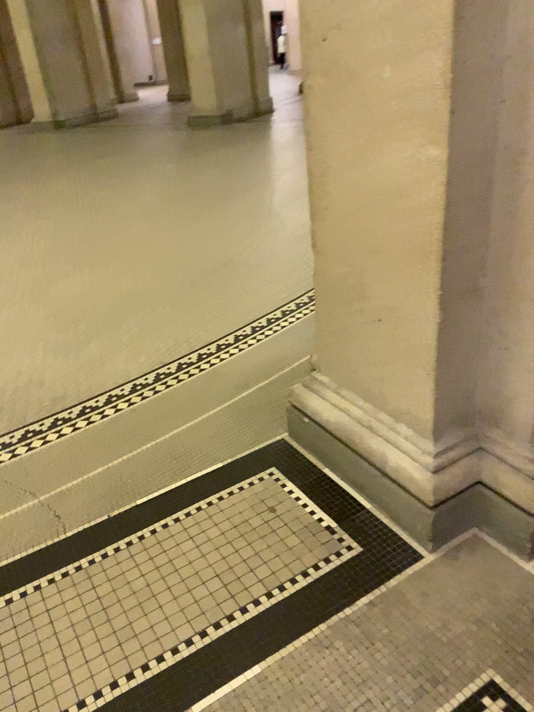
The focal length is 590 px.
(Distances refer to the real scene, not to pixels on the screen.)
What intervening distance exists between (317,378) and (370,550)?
644mm

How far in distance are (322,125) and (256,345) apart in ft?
4.84

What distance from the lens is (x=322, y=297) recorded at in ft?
6.23

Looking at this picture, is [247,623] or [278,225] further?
[278,225]

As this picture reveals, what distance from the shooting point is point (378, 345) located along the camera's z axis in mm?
1748

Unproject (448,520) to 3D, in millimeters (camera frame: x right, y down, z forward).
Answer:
(520, 491, 1684)

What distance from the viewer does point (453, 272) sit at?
57.8 inches

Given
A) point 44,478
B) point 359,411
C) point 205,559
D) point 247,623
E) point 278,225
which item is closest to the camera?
point 247,623

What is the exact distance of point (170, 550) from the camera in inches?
69.8

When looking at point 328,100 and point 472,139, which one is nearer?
point 472,139

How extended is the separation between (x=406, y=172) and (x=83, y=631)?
1.43m

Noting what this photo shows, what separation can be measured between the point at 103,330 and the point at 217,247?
4.77 feet

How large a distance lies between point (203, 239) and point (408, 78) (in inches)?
137

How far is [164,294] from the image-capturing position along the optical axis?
12.1 feet

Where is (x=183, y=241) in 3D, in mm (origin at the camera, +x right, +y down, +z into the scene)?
(-649, -839, 4652)

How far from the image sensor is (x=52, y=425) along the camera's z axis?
2.44 metres

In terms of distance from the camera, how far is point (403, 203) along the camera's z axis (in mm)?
1465

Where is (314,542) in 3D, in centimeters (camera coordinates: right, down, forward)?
(14, 58, 175)

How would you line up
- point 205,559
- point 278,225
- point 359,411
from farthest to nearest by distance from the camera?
point 278,225
point 359,411
point 205,559

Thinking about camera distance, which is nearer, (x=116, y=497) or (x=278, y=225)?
(x=116, y=497)

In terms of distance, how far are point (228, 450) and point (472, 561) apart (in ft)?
3.06

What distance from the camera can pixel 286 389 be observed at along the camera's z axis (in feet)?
8.27

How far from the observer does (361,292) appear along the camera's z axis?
1.73m
